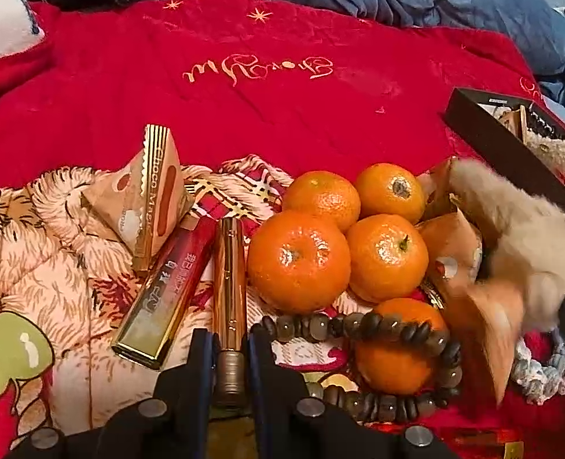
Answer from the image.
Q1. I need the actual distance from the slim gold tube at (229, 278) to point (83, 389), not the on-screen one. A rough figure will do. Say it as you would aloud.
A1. Seven centimetres.

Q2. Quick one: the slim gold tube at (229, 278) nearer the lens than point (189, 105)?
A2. Yes.

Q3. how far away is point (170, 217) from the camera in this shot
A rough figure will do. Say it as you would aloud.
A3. Fifteen centimetres.

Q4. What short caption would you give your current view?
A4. Oranges and trinkets on a red blanket

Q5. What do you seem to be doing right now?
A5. Reaching for a shiny gold tube

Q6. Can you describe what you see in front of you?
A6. Several oranges, a beaded bracelet, a gold tube, a small red and gold box and some paper packets lie on a red patterned blanket, with a furry cream-coloured thing and an open dark box on the right and your black gripper at the bottom.

